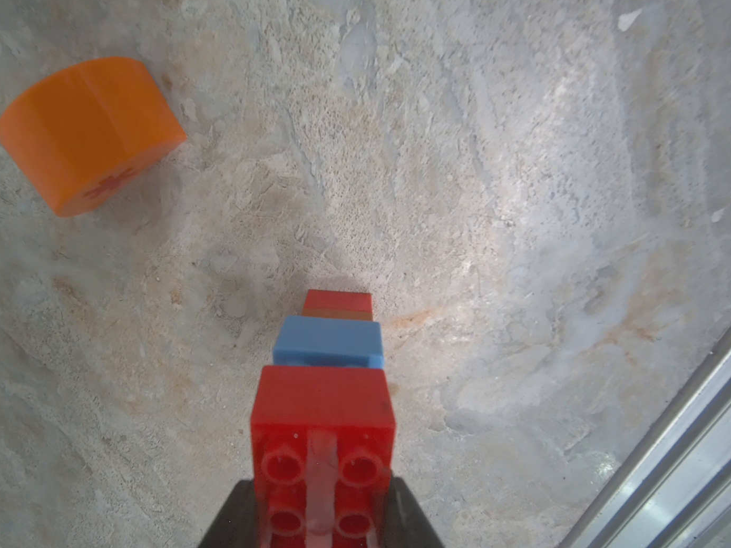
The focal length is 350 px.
At what distance from the camera does the orange half-round dome located at (89, 133) appear? In centimeters, please. Just the number. 11.4
Check whether the distance from the camera to the narrow stem located at (339, 304) exceeds 40 centimetres. (Y/N) N.
Compare the depth of the wide red brick located at (323, 413) and the spot at pixel (453, 90); which is closer to the camera? wide red brick located at (323, 413)
Estimate the distance between the camera and the spot at pixel (324, 404). In centimeters, please. Just the number. 8.1
